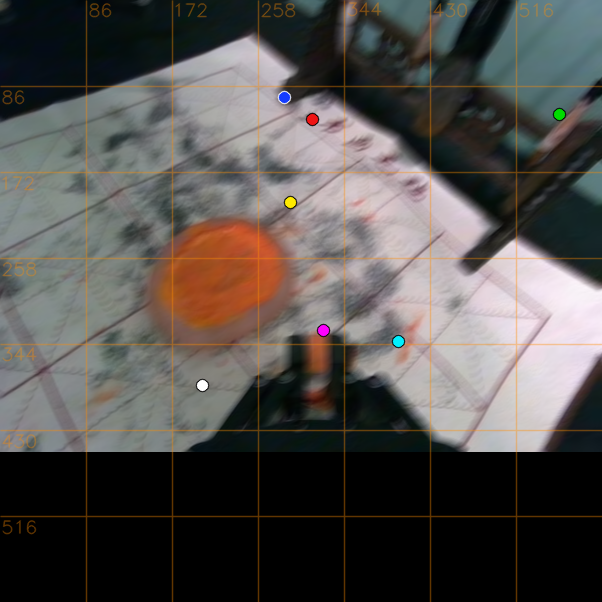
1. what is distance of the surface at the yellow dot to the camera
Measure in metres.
The distance between the lens and the surface at the yellow dot is 0.324 m.
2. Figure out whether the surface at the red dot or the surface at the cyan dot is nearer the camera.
For the surface at the cyan dot versus the surface at the red dot, closer to the camera is the surface at the cyan dot.
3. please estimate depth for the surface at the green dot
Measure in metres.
From the lens, the surface at the green dot is about 0.359 m away.
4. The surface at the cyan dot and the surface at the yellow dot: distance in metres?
Between the surface at the cyan dot and the surface at the yellow dot, the distance is 0.143 m.
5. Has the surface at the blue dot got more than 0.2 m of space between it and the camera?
yes
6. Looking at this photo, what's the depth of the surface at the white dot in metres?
The distance between the lens and the surface at the white dot is 0.234 m.
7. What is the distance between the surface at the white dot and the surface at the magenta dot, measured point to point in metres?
The segment joining the surface at the white dot and the surface at the magenta dot has a length of 0.088 m.
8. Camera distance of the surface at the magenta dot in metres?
The surface at the magenta dot lies at roughly 0.264 m from the camera.
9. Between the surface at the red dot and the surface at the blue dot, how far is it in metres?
Measured in 3D, the distance from the surface at the blue dot to the surface at the red dot is 0.040 m.
